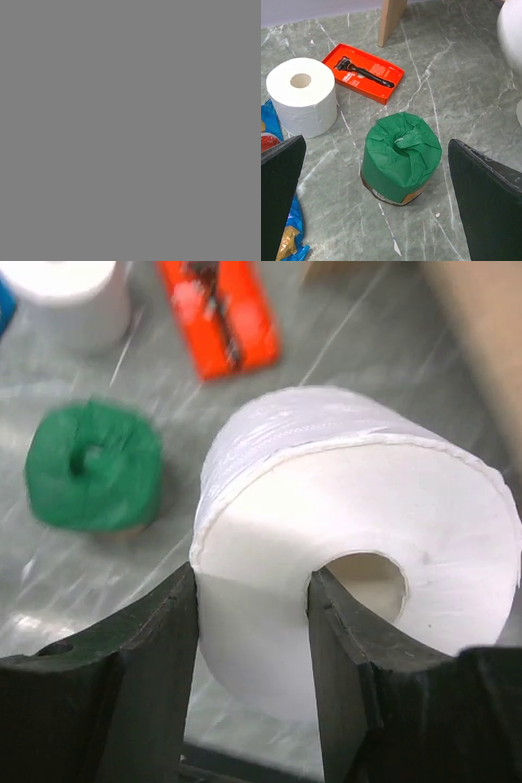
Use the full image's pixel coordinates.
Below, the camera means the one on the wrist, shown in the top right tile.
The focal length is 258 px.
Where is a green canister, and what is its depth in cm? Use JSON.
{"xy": [400, 158], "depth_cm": 35.9}
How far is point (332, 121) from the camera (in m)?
0.50
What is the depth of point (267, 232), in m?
0.10
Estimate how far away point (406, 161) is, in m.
0.35
